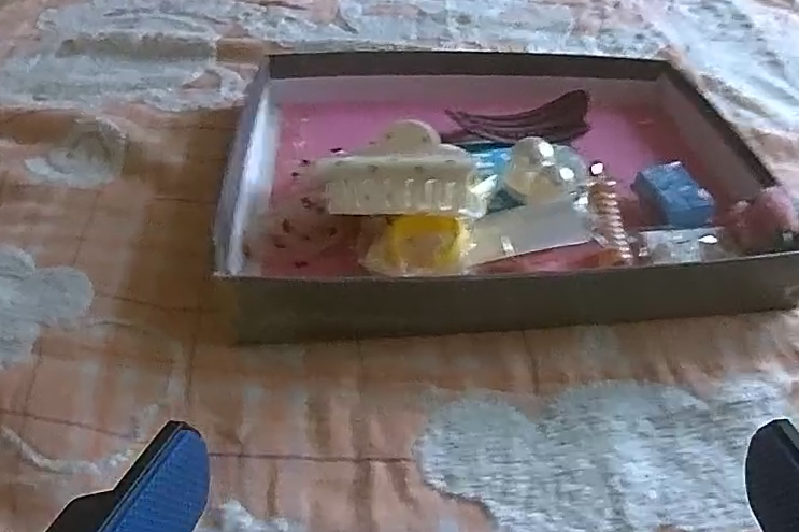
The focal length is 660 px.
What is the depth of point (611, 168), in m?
0.417
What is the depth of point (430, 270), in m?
0.297
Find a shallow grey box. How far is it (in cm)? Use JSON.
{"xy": [517, 306], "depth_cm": 29.4}
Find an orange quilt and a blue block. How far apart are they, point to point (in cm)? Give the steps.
Orange quilt: pixel (367, 478), depth ~ 24.4 cm
Blue block: pixel (673, 193), depth ~ 36.0 cm
Difference in the image plane ~ 19.5 cm
Depth difference = 36.0 - 24.4 = 11.6 cm
Distance = sqrt(difference in the image plane**2 + depth difference**2) = sqrt(19.5**2 + 11.6**2) = 22.7 cm
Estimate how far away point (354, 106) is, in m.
0.445
